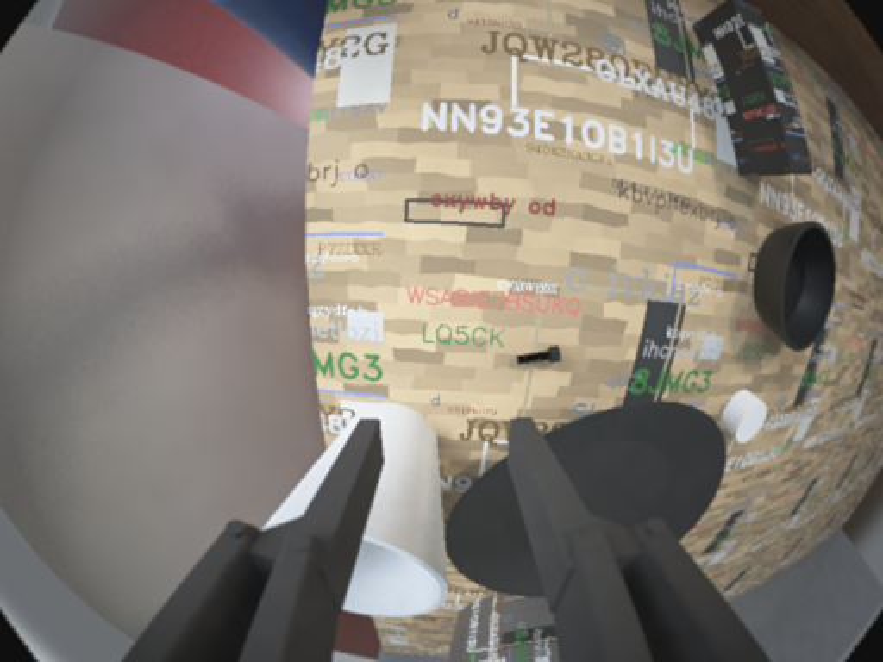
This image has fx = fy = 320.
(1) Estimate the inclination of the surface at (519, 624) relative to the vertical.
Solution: about 7 deg
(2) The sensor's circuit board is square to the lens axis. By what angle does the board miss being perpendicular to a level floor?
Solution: about 71 deg
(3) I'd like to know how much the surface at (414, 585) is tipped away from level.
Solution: about 83 deg
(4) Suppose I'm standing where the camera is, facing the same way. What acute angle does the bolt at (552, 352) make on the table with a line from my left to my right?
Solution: about 10 deg
